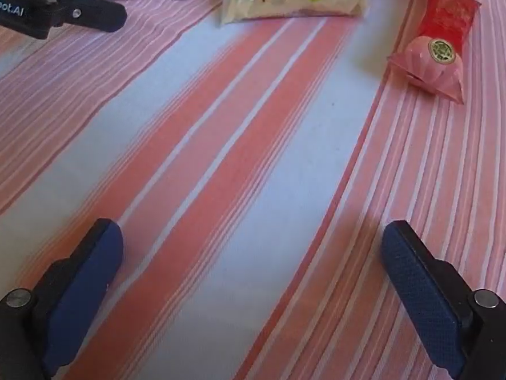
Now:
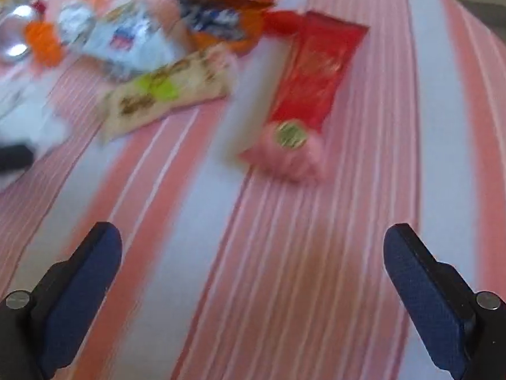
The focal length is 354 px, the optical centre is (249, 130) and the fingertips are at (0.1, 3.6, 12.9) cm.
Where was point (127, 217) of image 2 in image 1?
[248, 93]
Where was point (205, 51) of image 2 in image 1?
out of view
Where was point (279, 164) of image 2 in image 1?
[429, 72]
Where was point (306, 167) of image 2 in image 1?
[452, 83]
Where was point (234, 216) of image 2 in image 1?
[372, 114]
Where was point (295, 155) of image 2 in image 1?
[445, 69]
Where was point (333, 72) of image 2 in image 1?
[467, 20]
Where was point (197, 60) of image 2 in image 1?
out of view
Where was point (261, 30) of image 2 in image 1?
out of view
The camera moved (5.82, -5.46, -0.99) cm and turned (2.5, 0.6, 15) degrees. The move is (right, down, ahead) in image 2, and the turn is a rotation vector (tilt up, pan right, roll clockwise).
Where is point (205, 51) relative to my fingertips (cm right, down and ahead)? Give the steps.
In image 1: out of view, so can't triangulate
Depth: about 21.5 cm
Right of the camera = (x - centre x) * depth / focal length = (205 - 249) * 21.5 / 354 = -2.7 cm
Down from the camera = (y - centre y) * depth / focal length = (51 - 130) * 21.5 / 354 = -4.8 cm
Offset = (right, down, depth) - fingertips = (-2.7, -4.8, 21.5) - (0.1, 3.6, 12.9) = (-2.8, -8.4, 8.6) cm
Would the fingertips close on that exact spot? no
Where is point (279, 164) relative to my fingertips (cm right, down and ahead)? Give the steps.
In image 1: (429, 72)
Lens distortion: too large to triangulate
Depth: about 15.8 cm
Right of the camera = (x - centre x) * depth / focal length = (279 - 249) * 15.8 / 354 = 1.3 cm
Down from the camera = (y - centre y) * depth / focal length = (164 - 130) * 15.8 / 354 = 1.5 cm
Offset = (right, down, depth) - fingertips = (1.3, 1.5, 15.8) - (0.1, 3.6, 12.9) = (1.2, -2.1, 2.9) cm
Would the fingertips close on that exact spot? no
